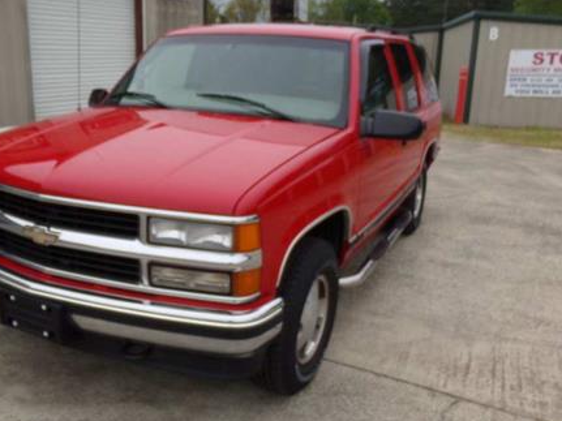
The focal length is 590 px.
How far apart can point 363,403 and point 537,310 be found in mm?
1984

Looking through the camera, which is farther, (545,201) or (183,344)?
(545,201)

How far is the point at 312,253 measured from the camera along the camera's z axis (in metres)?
2.91

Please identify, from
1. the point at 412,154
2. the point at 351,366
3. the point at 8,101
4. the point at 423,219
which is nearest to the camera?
the point at 351,366

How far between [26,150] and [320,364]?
1946 millimetres

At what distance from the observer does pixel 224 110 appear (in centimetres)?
351

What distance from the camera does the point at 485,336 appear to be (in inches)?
157

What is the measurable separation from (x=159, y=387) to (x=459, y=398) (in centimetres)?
159

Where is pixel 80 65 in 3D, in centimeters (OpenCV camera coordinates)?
(-402, -290, 1147)

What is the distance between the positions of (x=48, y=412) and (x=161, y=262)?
1088mm

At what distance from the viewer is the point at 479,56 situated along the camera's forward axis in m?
15.4

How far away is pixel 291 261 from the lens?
2.83 meters

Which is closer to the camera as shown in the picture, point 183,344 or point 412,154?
point 183,344

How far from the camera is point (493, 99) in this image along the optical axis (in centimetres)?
1568

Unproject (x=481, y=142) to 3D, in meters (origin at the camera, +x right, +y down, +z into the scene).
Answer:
(4.24, -1.44, 12.92)

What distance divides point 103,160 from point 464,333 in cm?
265

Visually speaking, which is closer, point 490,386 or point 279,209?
point 279,209

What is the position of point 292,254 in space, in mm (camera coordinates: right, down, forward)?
(54, 214, 2861)

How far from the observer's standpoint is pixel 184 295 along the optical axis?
2.43m

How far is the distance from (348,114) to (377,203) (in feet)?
2.81

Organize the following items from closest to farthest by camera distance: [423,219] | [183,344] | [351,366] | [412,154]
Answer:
[183,344], [351,366], [412,154], [423,219]

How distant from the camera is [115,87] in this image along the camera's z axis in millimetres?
4135

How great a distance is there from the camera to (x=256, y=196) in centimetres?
240
